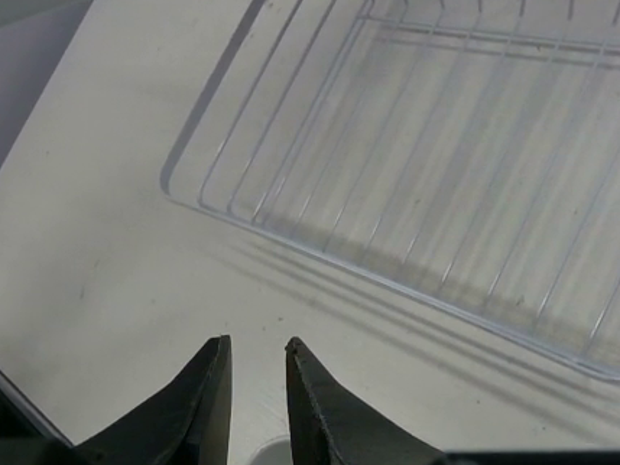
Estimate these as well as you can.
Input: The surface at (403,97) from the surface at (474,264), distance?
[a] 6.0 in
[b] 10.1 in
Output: [a]
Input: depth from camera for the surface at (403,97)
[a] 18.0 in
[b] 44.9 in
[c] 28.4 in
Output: [a]
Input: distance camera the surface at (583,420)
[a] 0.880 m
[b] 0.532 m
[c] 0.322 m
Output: [c]
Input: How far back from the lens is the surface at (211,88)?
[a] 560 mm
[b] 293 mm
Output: [a]
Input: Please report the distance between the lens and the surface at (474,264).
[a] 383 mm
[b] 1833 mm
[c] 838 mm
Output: [a]
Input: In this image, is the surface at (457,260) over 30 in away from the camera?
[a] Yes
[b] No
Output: [b]
